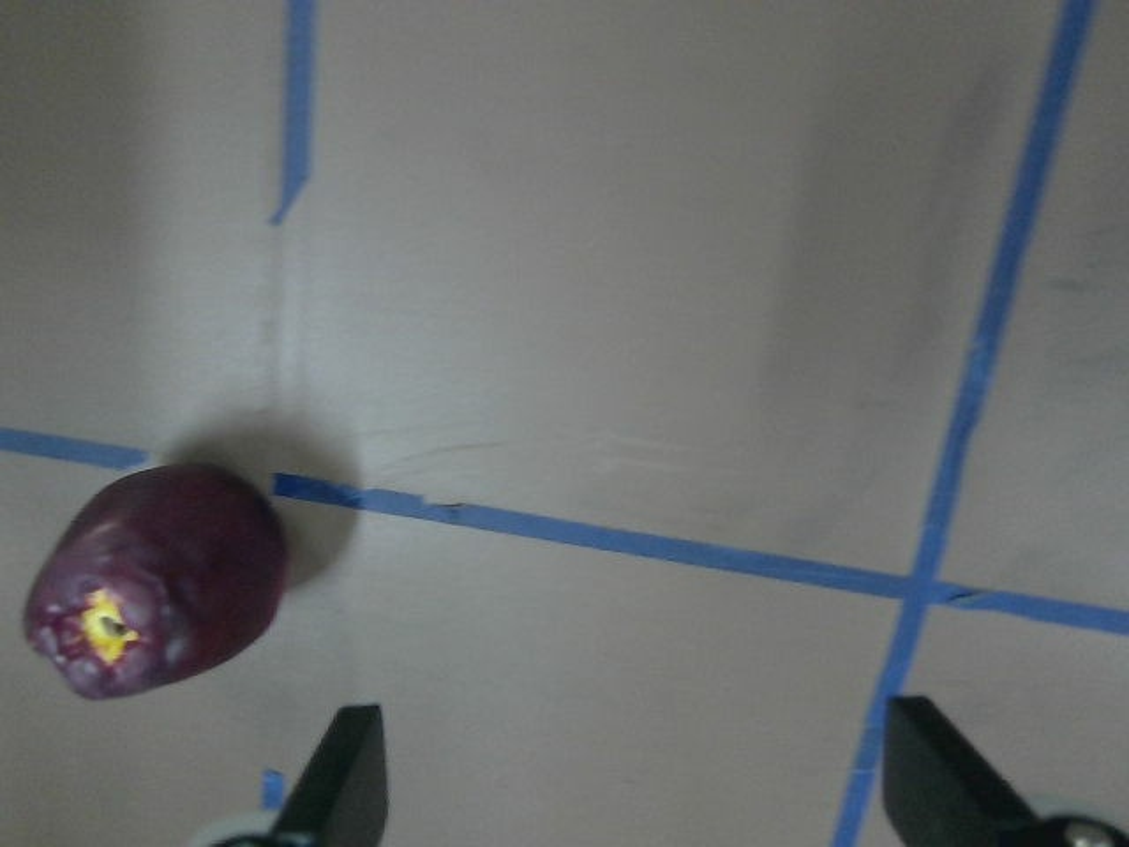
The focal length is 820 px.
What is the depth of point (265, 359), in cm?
30.2
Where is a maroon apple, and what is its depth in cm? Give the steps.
Pixel: (163, 581)
Opposite edges: (106, 487), (199, 671)
Size in pixels = sqrt((199 - 106)^2 + (671 - 487)^2) = 206 px
Real size ≈ 7.2 cm
Depth = focal length * real size / size in pixels = 820 * 7.2 / 206 = 28.7 cm
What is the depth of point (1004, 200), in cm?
26.4
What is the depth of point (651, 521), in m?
0.308
